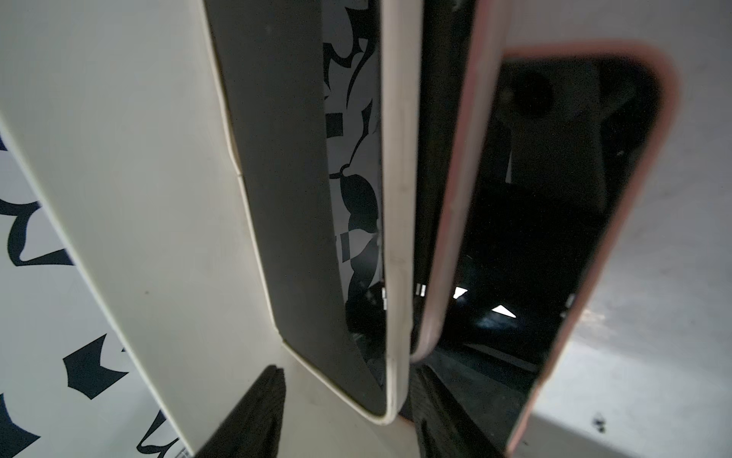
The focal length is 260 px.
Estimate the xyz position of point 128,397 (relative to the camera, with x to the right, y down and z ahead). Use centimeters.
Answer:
(-47.9, 32.5, 53.3)

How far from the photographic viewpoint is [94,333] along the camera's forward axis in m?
0.470

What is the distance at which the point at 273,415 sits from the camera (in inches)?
3.29

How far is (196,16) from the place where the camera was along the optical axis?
88mm

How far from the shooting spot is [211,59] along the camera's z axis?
0.092m

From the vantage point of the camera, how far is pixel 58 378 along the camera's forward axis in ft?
1.439

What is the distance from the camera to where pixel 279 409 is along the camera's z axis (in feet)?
0.292

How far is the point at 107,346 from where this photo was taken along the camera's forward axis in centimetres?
49.0

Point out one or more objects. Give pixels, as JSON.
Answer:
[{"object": "pink-cased phone", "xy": [555, 190]}, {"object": "cream-cased phone", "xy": [392, 237]}]

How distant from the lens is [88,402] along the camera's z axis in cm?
47.9
